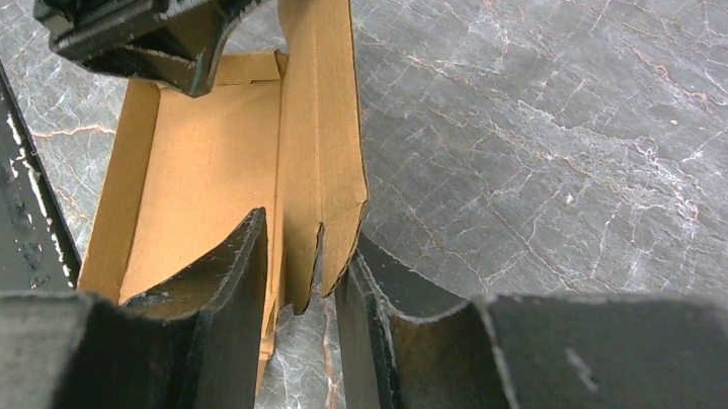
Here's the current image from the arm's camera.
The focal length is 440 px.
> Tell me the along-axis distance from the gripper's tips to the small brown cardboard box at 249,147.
8.3 centimeters
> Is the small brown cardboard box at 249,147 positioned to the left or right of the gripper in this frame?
left
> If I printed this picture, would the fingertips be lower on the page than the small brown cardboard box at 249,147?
yes
